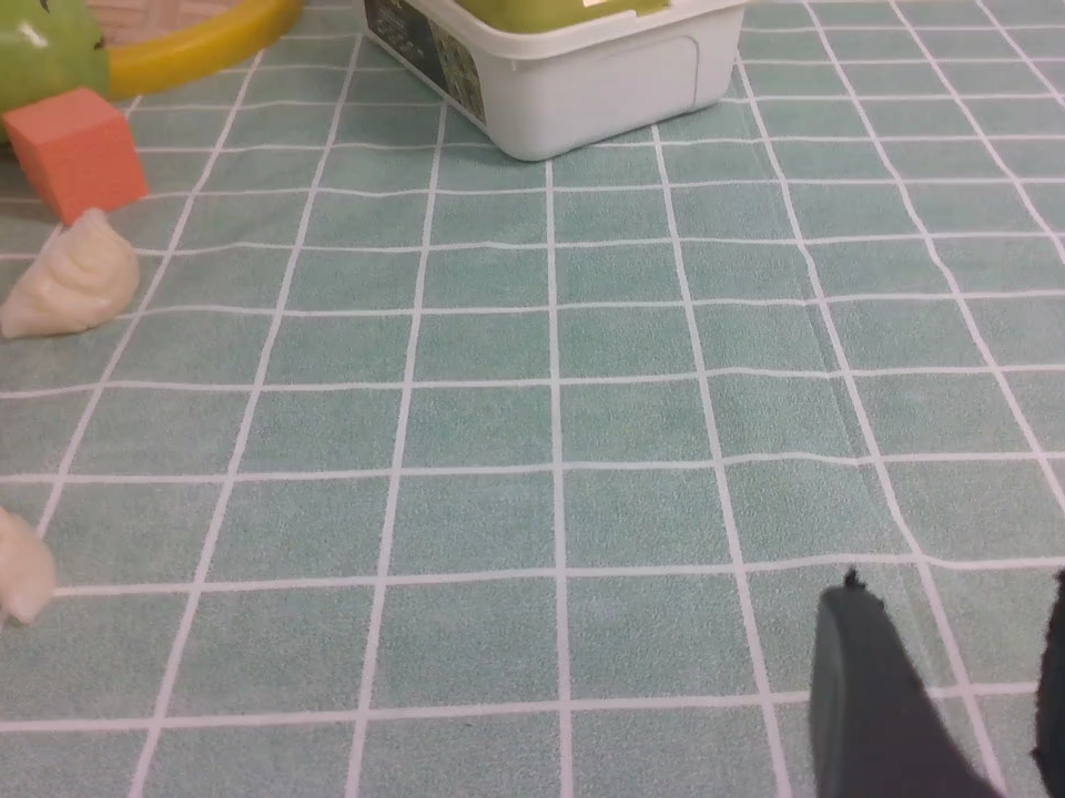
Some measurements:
If you measured the dumpling at column 75, row 289 with a tape, what would you get along its longest side, in cm?
Answer:
4.7 centimeters
So how far away from us is the dumpling at column 75, row 289 in this picture, in cm?
Answer:
34.4 centimeters
